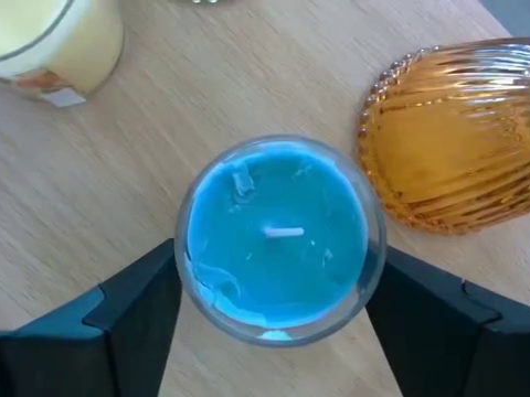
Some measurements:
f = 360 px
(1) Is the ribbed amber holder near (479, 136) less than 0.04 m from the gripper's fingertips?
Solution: No.
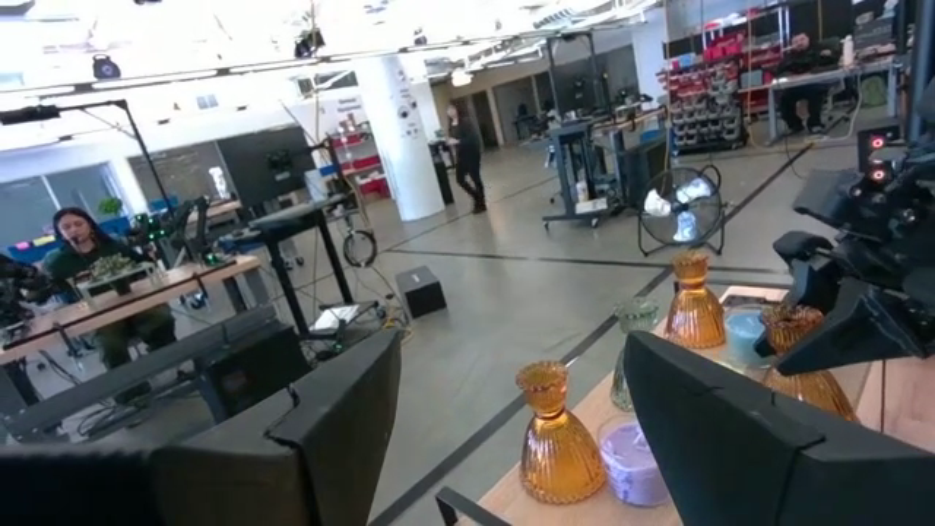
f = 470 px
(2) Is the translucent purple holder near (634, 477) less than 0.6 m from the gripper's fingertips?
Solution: Yes.
